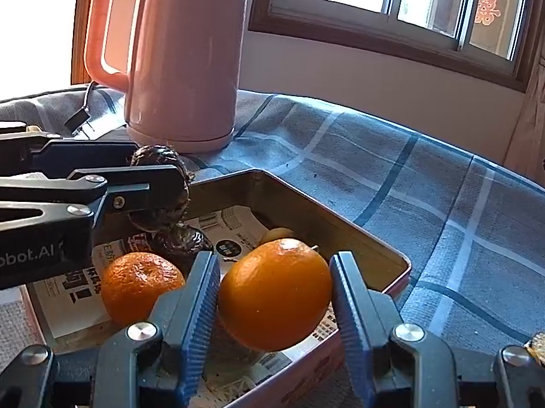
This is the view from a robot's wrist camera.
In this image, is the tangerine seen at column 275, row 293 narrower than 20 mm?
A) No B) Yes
A)
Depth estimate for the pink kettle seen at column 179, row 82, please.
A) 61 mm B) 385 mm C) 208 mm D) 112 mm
B)
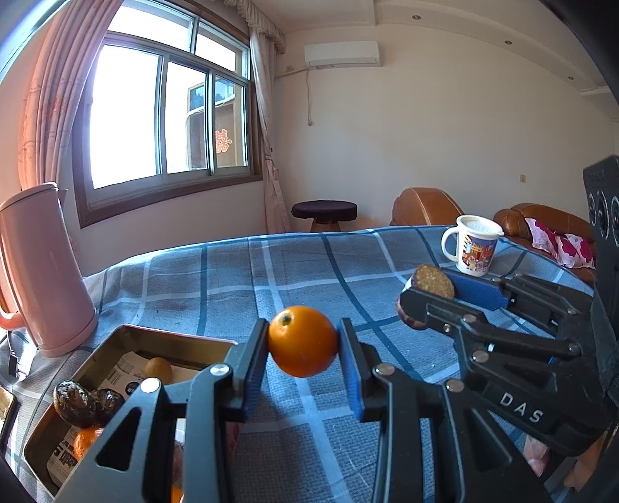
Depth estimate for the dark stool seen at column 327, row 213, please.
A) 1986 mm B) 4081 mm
A)
